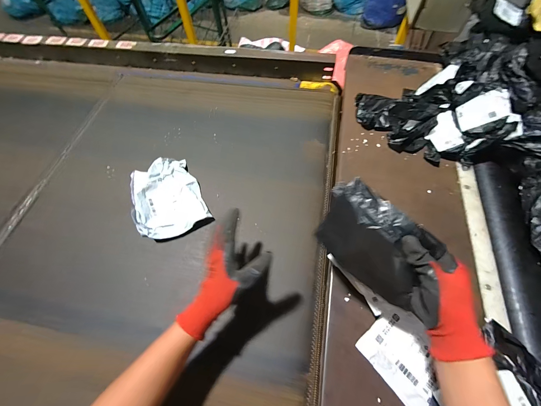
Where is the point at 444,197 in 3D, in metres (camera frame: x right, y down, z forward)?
(0.425, -0.013, 0.565)

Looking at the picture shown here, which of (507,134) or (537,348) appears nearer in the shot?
(537,348)

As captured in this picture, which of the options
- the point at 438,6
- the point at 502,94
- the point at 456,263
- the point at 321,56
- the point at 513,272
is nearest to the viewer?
the point at 456,263

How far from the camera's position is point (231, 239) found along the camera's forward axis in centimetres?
38.1

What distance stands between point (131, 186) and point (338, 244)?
20.96 inches

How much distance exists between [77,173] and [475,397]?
0.999 metres

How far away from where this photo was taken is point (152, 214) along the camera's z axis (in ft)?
1.878

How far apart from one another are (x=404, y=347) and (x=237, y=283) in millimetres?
324

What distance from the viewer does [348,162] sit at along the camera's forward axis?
1.996 ft

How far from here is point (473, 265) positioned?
488 mm

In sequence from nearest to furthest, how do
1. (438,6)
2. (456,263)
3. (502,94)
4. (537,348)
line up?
(456,263), (537,348), (502,94), (438,6)

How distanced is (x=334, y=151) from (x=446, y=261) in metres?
0.437

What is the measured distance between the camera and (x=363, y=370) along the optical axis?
407 mm

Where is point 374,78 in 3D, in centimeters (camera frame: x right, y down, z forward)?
(36.2, -43.1, 79.9)

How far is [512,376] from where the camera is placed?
1.193 ft

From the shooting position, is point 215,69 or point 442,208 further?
point 215,69

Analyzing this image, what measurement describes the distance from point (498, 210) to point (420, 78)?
1.669ft

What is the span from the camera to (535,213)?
1.575 feet

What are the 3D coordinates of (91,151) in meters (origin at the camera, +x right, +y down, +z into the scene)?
(-0.574, -0.166, 0.740)

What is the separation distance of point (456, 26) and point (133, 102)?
1267mm

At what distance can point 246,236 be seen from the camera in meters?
0.541

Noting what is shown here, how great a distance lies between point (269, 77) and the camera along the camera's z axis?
2.801 ft
